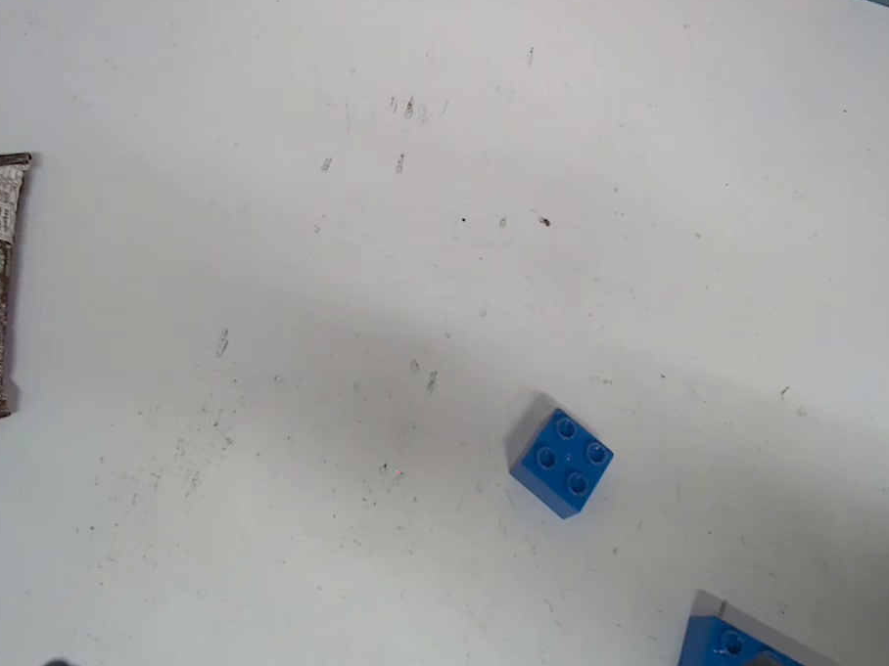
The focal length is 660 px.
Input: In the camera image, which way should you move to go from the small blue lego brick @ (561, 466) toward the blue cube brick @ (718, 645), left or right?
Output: Right
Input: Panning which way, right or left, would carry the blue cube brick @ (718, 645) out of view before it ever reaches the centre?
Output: Left
